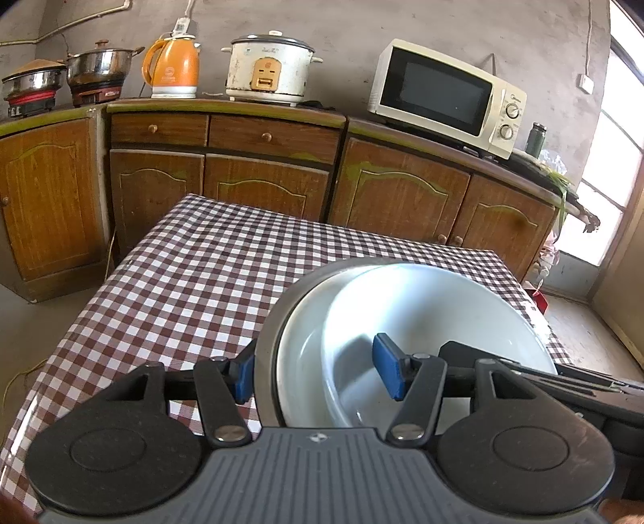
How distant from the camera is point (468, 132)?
2.482 ft

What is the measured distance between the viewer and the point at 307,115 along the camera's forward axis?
0.718m

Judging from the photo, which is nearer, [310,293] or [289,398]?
[289,398]

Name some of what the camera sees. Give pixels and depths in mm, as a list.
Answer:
- white bowl (434, 323): 168 mm
- microwave (446, 97): 710 mm

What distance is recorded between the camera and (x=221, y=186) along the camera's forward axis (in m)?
0.832

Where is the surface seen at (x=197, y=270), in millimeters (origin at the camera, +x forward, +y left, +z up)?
(477, 208, 5)

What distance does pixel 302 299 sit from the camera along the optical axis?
0.136 metres

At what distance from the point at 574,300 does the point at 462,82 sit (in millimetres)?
2000

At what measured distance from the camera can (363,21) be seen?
89.3cm

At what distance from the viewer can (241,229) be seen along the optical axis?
616 millimetres

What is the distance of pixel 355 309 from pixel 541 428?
103 millimetres

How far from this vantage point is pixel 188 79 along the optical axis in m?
0.772

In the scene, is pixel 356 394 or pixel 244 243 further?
pixel 244 243

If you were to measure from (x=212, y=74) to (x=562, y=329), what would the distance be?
229.1cm

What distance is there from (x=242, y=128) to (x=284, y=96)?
0.189 metres

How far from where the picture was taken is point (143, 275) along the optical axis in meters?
0.425

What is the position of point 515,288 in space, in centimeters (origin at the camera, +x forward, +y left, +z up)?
(63.9, -49.3, -3.9)

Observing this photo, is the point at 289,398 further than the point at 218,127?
No
